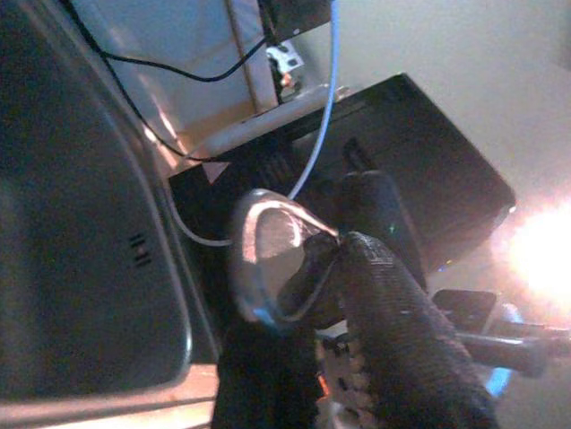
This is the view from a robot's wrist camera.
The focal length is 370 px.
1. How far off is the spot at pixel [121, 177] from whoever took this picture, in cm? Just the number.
46.3
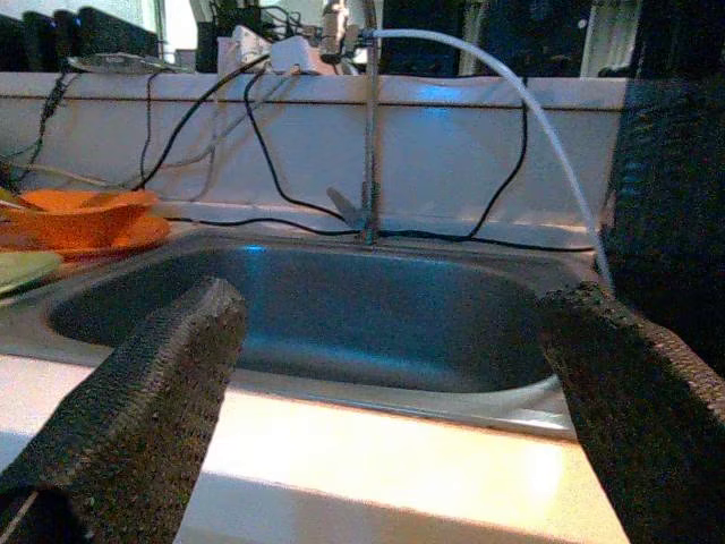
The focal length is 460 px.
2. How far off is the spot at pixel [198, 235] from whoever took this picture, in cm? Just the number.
67.4
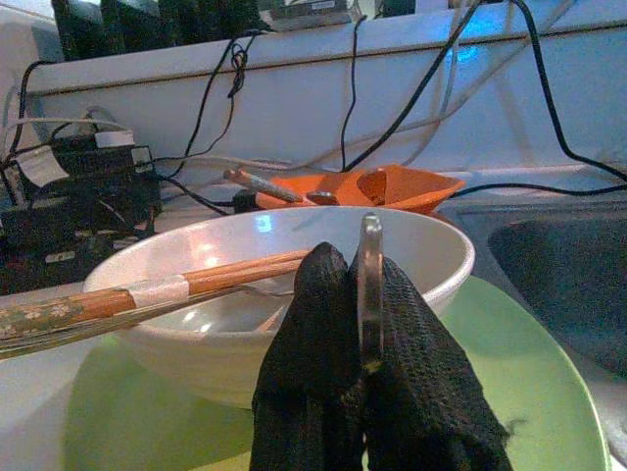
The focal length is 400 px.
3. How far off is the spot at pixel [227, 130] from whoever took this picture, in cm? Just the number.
56.7
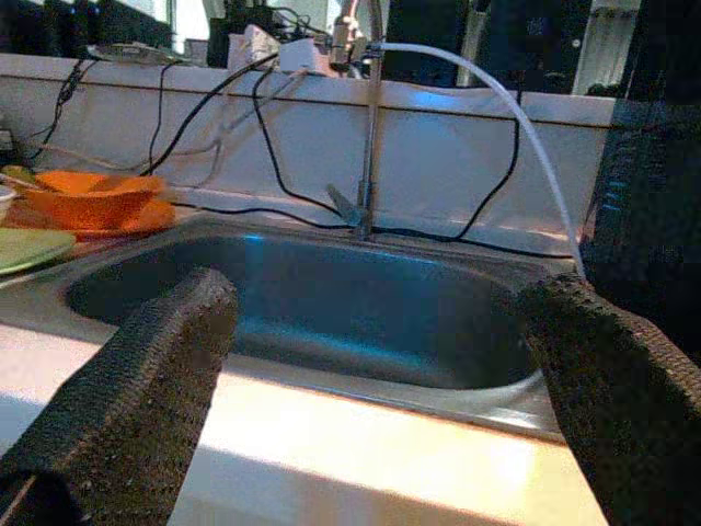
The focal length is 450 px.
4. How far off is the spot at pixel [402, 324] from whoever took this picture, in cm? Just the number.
63.7
